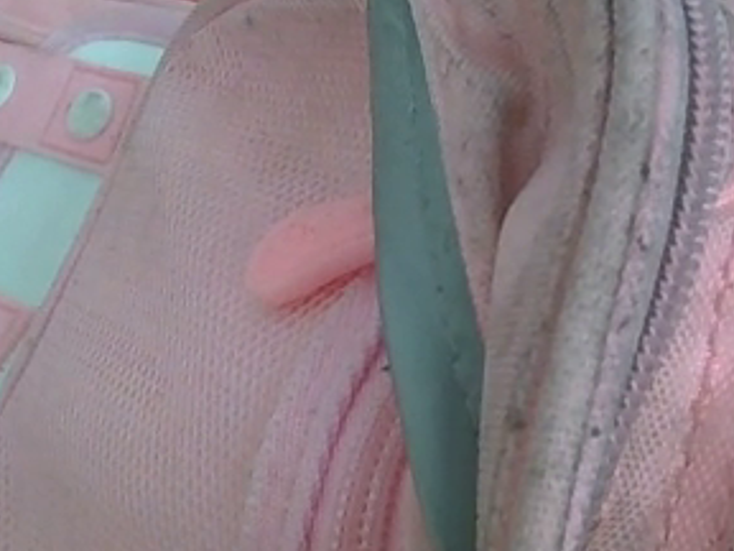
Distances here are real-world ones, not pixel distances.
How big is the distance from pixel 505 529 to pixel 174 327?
11.5 cm

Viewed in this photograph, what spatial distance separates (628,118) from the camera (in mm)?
89

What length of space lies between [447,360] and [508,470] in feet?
0.08

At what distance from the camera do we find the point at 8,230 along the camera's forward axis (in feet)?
0.88

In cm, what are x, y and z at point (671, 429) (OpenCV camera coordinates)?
(3.0, 1.5, 9.6)

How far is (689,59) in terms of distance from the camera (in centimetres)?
9.3

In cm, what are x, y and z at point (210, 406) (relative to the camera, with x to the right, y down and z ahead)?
(-2.6, 2.2, 17.4)

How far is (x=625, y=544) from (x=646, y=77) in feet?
0.14

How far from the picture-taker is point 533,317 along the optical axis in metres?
0.09

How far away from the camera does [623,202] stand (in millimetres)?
86

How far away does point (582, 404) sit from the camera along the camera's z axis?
0.08m

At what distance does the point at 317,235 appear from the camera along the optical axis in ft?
0.57

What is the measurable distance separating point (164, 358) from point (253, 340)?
1.8 centimetres

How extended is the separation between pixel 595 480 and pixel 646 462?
0.02 metres

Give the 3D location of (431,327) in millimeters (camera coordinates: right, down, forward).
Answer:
(7, 6, 106)

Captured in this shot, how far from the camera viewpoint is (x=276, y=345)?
0.17 metres

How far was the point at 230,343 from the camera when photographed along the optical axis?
177 mm

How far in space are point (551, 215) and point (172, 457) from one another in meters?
0.10
